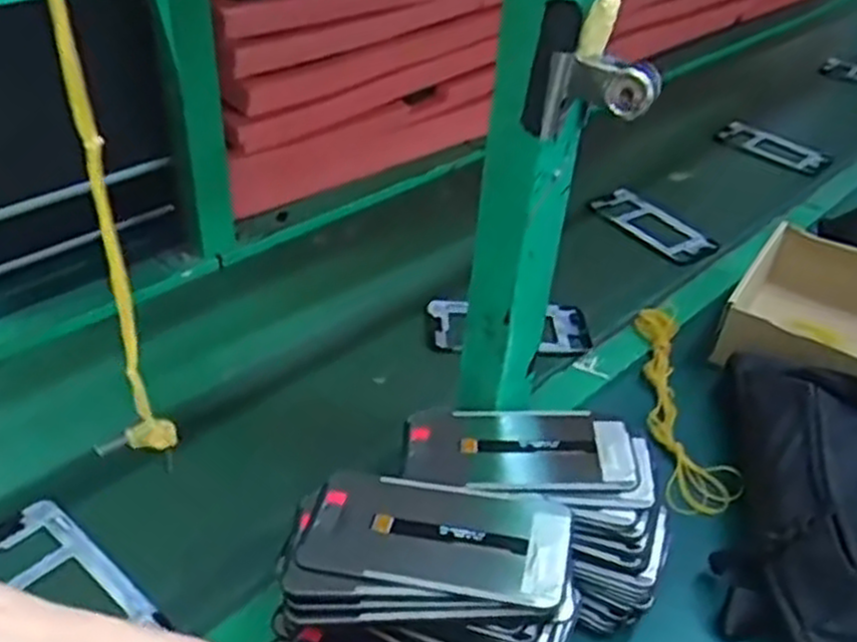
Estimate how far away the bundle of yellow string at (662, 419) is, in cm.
70.9
